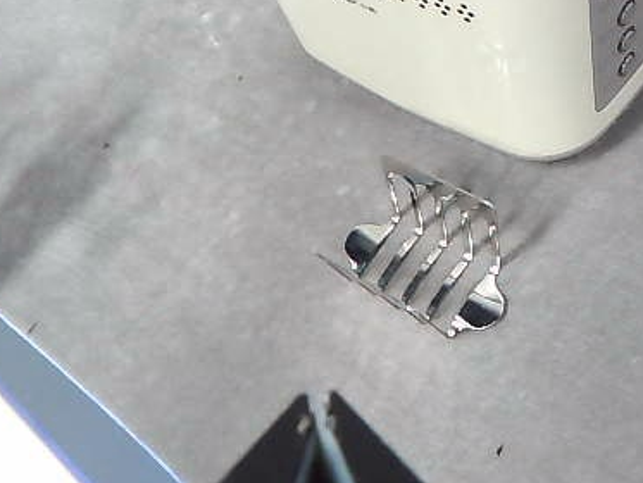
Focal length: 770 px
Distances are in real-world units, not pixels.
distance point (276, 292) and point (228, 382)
67 millimetres
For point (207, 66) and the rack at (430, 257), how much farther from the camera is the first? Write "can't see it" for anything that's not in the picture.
138 millimetres
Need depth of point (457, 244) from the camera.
485 millimetres
